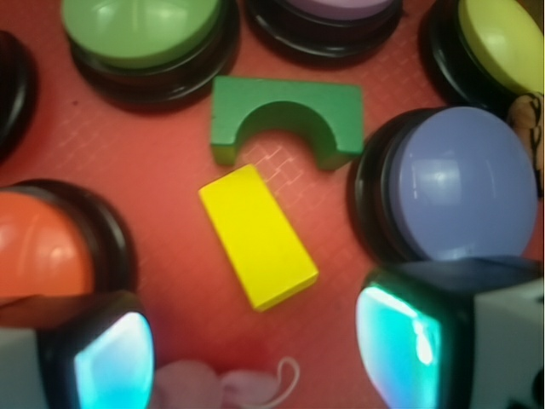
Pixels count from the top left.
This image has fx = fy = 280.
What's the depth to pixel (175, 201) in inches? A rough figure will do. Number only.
5
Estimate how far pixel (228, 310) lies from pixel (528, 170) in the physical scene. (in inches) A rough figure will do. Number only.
6
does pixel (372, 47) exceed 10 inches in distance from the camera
No
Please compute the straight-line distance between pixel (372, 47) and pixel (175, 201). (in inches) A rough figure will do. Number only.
5
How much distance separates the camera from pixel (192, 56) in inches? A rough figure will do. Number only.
5
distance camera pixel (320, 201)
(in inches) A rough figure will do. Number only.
5
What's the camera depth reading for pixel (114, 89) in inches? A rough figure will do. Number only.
5
